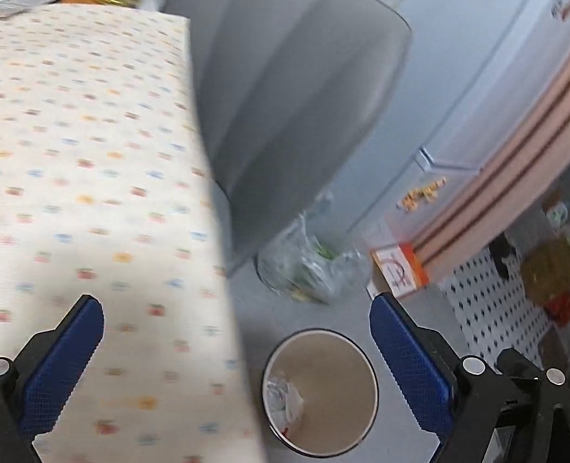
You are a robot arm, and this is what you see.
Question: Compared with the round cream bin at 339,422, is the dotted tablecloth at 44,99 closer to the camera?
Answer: Yes

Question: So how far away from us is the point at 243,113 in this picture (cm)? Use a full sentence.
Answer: In camera coordinates, the point at 243,113 has a depth of 59.4 centimeters.

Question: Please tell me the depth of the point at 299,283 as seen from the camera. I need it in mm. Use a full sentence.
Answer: The camera sees the point at 299,283 at a depth of 1065 millimeters.

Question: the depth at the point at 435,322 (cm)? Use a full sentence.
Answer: Relative to the camera, the point at 435,322 sits at a depth of 138.9 centimeters.

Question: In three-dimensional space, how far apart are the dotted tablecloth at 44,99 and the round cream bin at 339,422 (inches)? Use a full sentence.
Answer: The vector from the dotted tablecloth at 44,99 to the round cream bin at 339,422 has a length of 28.2 inches.

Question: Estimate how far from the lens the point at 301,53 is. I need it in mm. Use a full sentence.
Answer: In camera coordinates, the point at 301,53 has a depth of 507 millimeters.

